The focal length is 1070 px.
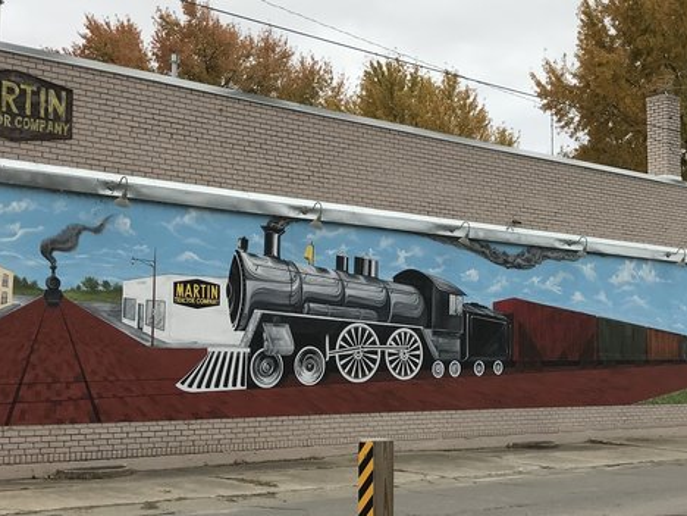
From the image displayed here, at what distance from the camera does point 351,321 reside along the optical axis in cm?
1674

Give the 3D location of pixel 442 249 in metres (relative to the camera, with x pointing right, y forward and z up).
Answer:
(1.69, 18.26, 0.15)

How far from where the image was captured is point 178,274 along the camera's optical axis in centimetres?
1489

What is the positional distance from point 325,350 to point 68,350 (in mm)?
4203

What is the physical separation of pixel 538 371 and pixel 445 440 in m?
2.56

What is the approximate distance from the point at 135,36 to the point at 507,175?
23.3 m

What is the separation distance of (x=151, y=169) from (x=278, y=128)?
7.88 ft

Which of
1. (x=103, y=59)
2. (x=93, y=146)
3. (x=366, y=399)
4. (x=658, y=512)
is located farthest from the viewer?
(x=103, y=59)

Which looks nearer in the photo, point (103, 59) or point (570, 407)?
point (570, 407)

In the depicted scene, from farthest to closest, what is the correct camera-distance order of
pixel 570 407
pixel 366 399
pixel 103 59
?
pixel 103 59
pixel 570 407
pixel 366 399

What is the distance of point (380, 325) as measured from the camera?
1715cm

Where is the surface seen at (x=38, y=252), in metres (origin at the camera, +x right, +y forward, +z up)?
(-3.87, 13.52, 0.07)

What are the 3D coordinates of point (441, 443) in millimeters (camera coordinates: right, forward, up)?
(1629, 17889, -3087)

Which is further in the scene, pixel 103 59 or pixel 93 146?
pixel 103 59

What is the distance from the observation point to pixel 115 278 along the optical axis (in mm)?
14210

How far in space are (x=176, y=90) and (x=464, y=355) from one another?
6.79 meters

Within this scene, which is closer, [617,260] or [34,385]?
[34,385]

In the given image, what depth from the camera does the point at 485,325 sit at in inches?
739

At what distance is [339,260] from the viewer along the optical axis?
16.7 m

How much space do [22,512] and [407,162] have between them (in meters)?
9.50

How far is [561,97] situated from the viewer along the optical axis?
35.2 metres

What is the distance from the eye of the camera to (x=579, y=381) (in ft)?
66.3

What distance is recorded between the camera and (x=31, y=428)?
1325cm
